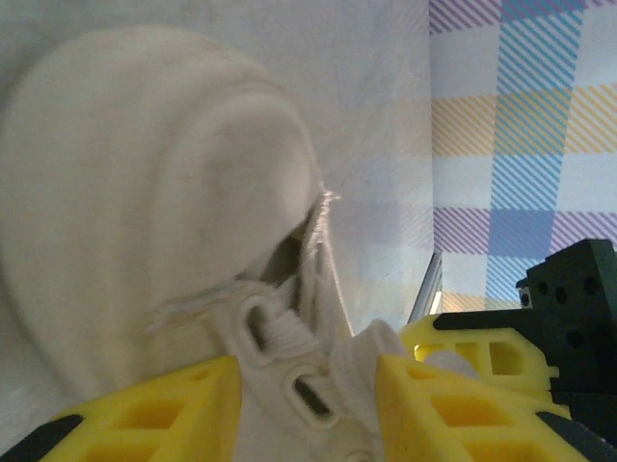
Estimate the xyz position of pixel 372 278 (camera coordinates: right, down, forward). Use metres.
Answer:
(0.062, 0.041, 0.336)

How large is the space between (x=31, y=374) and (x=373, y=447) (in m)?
0.098

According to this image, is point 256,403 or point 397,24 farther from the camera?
point 397,24

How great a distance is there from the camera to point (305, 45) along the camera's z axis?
201mm

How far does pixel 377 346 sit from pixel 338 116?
17.6cm

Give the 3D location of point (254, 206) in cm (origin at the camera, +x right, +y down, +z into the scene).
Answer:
(-1.1, -0.6, 8.8)

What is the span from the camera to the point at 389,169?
0.355 m

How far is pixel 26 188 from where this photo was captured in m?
0.071

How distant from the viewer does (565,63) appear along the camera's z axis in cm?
47.0

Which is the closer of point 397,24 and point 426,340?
point 426,340

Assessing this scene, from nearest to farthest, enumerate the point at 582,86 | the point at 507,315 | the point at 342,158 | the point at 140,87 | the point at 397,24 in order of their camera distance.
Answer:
the point at 140,87 → the point at 507,315 → the point at 342,158 → the point at 397,24 → the point at 582,86

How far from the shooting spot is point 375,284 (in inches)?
13.53

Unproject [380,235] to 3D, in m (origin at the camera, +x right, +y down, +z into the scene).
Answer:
(0.071, 0.003, 0.346)

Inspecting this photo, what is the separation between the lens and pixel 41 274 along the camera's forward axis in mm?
75

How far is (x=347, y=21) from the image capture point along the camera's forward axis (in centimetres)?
24.7

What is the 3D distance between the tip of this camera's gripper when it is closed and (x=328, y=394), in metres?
0.024

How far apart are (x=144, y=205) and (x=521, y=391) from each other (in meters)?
0.124

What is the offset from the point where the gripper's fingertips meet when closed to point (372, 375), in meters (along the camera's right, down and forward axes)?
(0.019, 0.006, 0.016)

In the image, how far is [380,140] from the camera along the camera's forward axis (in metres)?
0.325

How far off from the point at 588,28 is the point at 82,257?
0.589m

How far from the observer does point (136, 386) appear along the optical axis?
0.241 ft

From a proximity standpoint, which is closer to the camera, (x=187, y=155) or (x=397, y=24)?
(x=187, y=155)

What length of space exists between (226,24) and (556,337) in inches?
6.49

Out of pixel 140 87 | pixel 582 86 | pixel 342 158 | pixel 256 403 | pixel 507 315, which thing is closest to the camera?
pixel 140 87

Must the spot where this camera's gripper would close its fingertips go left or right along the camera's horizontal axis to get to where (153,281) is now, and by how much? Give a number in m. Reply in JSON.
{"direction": "left", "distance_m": 0.030}

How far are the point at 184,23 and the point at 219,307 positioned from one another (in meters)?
0.102

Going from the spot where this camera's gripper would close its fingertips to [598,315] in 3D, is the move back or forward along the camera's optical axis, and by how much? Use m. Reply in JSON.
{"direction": "forward", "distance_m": 0.032}
